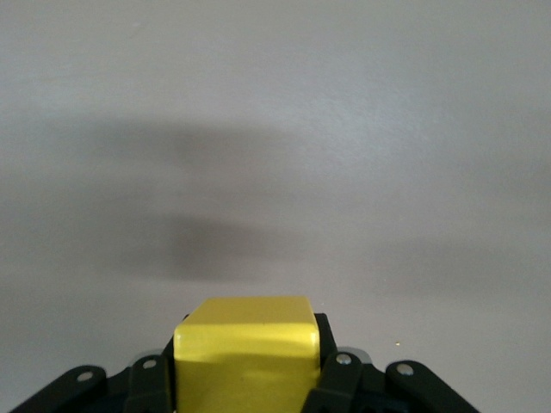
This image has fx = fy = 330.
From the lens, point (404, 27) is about twenty-seven centimetres away.
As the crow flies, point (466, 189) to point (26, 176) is thirty-nine centimetres.
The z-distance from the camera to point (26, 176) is twenty-nine centimetres.
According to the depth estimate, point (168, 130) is twenty-eight centimetres from the camera.
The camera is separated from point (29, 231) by thirty centimetres.
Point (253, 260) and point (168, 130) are fourteen centimetres apart.
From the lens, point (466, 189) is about thirty centimetres away.
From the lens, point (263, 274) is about thirty-one centimetres away.
